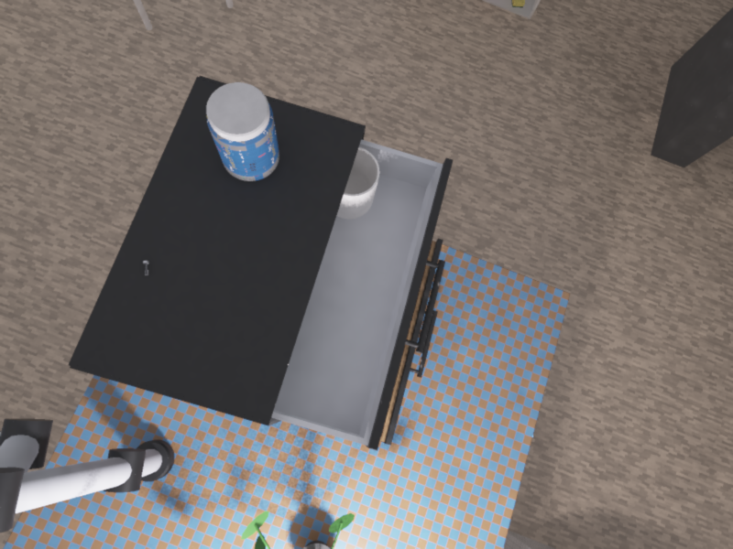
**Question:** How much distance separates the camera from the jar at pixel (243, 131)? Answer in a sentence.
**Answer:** In camera coordinates, the jar at pixel (243, 131) has a depth of 24.0 inches.

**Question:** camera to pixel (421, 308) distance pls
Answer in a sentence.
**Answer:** From where the picture was taken, pixel (421, 308) is about 41.5 inches away.

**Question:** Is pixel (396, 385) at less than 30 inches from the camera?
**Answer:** no

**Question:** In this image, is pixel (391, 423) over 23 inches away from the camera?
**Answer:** yes

